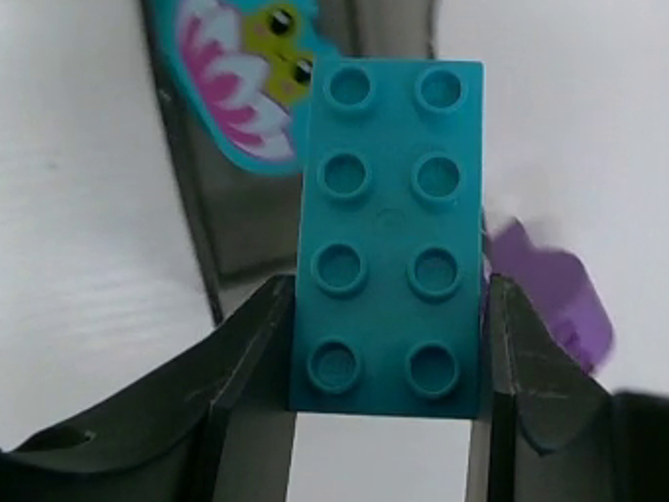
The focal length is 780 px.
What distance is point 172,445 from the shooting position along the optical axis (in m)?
0.071

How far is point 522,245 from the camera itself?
11.25 inches

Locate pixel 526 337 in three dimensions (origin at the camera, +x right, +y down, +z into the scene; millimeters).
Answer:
(27, 12, 110)

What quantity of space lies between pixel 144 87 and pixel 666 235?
229 mm

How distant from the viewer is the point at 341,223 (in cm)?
13.3

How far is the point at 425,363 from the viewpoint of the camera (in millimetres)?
127

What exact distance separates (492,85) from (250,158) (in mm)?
105

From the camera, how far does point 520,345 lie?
106mm

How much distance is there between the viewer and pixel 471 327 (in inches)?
4.96

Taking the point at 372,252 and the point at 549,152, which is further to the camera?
the point at 549,152

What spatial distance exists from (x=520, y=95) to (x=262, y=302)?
184mm

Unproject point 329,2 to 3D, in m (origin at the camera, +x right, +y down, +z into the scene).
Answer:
(-0.001, -0.079, 0.244)

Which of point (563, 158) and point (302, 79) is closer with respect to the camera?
point (302, 79)

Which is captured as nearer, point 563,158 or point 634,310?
point 563,158

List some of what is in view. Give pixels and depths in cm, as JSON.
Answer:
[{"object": "long cyan lego", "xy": [392, 225], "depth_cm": 13.2}]

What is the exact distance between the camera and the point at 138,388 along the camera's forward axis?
9.4 centimetres

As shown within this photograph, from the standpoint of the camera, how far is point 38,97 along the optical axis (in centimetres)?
22.7
